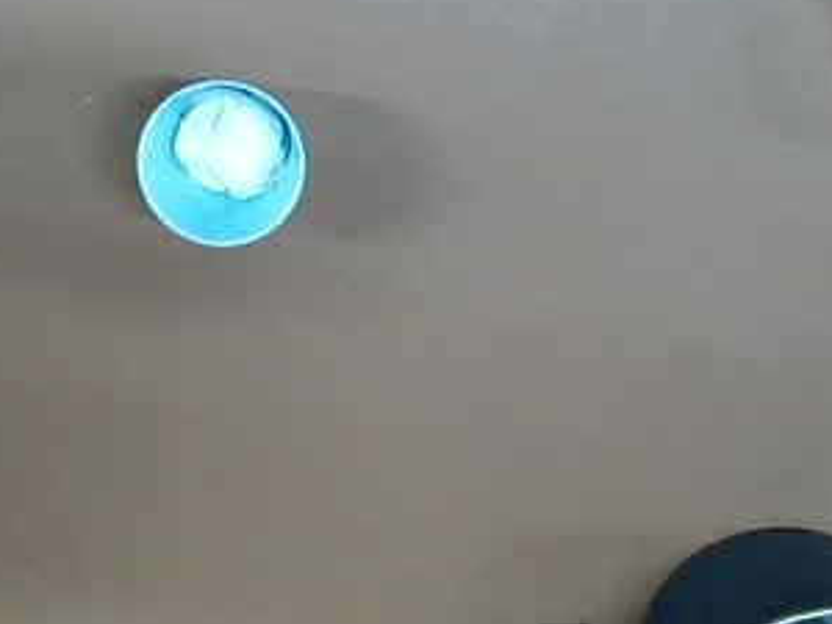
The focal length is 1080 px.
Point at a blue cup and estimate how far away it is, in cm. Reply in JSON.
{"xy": [209, 217], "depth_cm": 52.5}
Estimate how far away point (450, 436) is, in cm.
60.6
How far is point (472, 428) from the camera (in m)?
0.60
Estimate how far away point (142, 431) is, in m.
0.61
